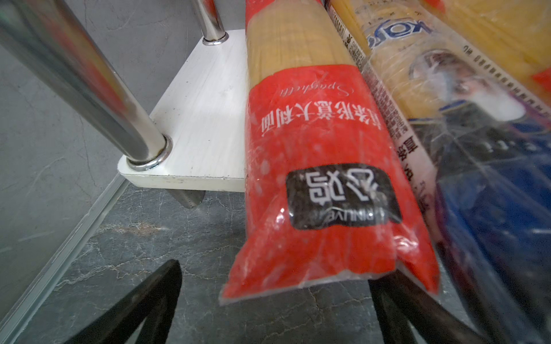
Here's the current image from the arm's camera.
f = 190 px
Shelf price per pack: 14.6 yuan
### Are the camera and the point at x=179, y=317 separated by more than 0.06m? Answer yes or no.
yes

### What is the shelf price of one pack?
One pack is priced at 14.6 yuan.

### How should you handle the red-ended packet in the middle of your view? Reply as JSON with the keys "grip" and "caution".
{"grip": "close gently around the sides of the packet", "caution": "avoid squeezing or bending it, as the contents could snap or the plastic could tear"}

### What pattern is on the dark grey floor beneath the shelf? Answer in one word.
Veined

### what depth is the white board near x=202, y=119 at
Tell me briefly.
It's about 0.148m away.

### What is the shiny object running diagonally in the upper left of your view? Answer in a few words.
A metal shelf post

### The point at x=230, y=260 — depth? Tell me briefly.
0.150m, roughly.

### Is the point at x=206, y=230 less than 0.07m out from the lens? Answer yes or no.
no

